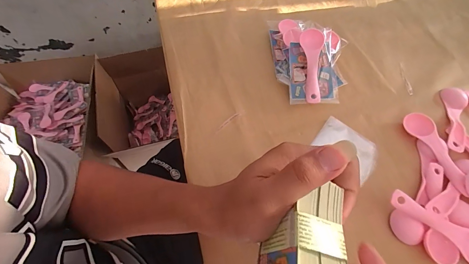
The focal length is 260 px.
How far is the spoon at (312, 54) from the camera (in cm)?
38.6
